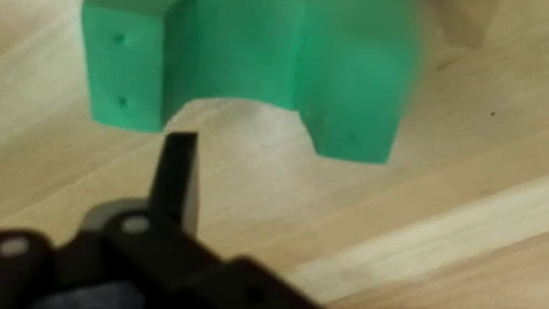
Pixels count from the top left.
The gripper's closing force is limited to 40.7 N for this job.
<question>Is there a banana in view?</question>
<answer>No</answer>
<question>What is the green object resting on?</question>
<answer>On the wooden surface</answer>
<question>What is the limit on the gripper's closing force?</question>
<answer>40.7 N</answer>
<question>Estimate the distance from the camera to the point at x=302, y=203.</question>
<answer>That's 0.24 m.</answer>
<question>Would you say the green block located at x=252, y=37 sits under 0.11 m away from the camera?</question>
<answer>no</answer>
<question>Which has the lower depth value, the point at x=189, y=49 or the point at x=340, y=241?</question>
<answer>It's the point at x=189, y=49.</answer>
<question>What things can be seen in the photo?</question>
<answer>A green block, a black gripper and a wooden surface</answer>
